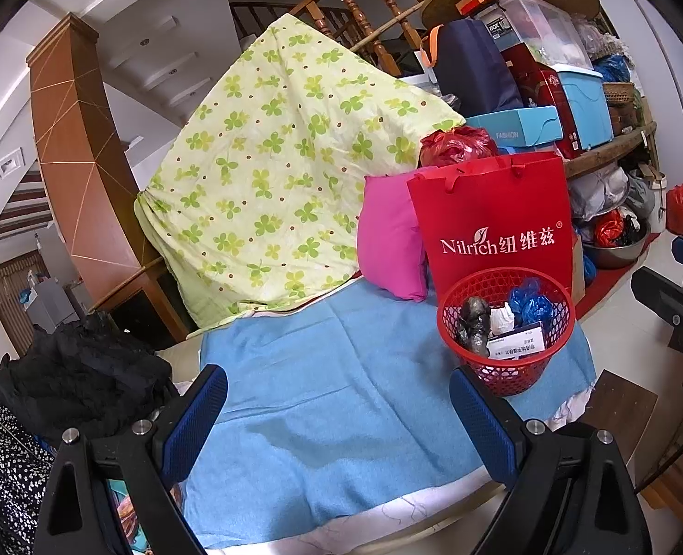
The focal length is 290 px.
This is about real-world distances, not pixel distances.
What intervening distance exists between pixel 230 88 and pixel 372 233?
104.8 centimetres

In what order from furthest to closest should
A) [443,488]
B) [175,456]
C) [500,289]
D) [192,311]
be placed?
[192,311] > [500,289] > [443,488] > [175,456]

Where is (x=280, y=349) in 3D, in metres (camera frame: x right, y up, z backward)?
(-0.190, -0.224, -0.848)

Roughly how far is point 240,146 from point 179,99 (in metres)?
3.152

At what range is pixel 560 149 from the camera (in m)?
0.651

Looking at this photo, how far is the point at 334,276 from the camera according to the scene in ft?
3.912

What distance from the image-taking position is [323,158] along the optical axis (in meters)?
1.053

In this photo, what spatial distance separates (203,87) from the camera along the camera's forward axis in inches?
117.79

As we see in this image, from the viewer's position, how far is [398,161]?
2.896ft

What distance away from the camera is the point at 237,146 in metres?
1.164

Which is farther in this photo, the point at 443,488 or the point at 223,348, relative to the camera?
the point at 223,348

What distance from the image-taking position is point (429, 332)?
0.632 m

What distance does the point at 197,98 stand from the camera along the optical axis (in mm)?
3195

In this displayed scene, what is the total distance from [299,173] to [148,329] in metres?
1.026

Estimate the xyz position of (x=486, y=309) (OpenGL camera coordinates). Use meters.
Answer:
(0.237, -0.051, -0.419)

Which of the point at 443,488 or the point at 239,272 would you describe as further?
the point at 239,272

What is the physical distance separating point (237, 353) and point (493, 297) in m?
0.791

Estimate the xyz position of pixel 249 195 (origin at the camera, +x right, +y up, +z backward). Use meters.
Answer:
(-0.422, 0.380, -1.221)

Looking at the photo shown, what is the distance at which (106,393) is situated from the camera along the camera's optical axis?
0.594 m

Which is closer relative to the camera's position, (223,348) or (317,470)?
(317,470)

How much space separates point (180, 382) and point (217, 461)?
50.4 centimetres

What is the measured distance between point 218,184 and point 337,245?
0.633 metres

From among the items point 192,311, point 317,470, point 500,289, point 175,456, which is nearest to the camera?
point 175,456
